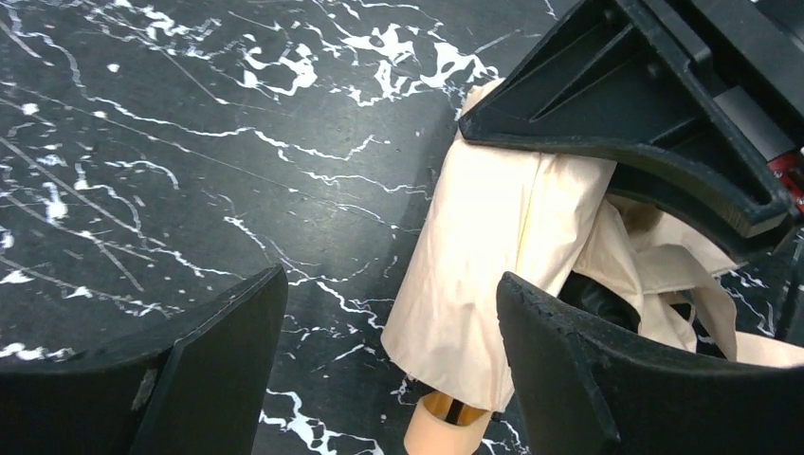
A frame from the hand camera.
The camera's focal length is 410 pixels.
<question>If we only count the gripper's forward direction, how far is the tan cloth near column 515, row 217 from the fingertips? Don't use digits.</question>
<answer>Three centimetres</answer>
<question>What's the left-right separation from the fingertips to the tan cloth near column 515, row 217? Don't use digits.</question>
<answer>Right by five centimetres</answer>
